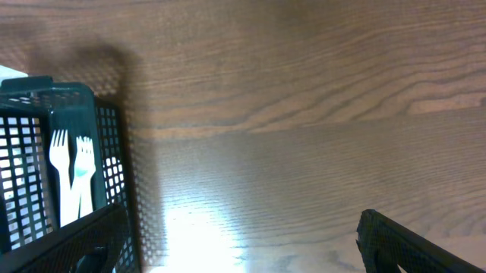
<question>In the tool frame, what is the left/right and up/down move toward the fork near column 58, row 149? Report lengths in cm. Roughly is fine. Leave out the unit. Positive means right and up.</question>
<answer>(-25, -9)</answer>
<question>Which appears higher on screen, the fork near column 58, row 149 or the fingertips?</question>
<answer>the fork near column 58, row 149</answer>
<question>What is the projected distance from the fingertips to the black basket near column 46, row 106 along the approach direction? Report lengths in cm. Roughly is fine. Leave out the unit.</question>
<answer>23</answer>
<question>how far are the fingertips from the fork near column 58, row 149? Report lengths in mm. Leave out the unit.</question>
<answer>349</answer>
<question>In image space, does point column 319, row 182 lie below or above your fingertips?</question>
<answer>above</answer>
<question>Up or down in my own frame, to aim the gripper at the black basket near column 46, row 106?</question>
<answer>down</answer>
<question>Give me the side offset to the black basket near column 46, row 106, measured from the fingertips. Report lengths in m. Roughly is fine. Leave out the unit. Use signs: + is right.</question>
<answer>-0.26</answer>
